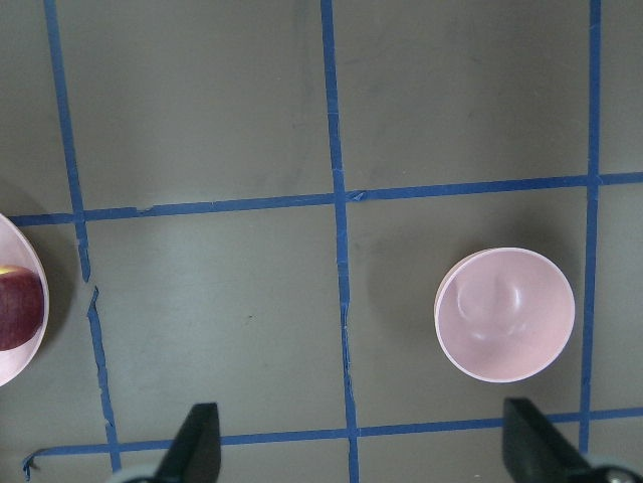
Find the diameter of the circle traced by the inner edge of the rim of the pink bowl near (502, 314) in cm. 11 centimeters.
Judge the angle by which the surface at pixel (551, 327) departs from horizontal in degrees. 67 degrees.
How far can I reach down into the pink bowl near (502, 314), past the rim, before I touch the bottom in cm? 5 centimeters.
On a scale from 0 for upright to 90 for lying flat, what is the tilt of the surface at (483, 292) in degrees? 89 degrees.
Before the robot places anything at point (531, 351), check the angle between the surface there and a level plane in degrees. 68 degrees.
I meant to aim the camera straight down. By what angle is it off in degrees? 9 degrees.
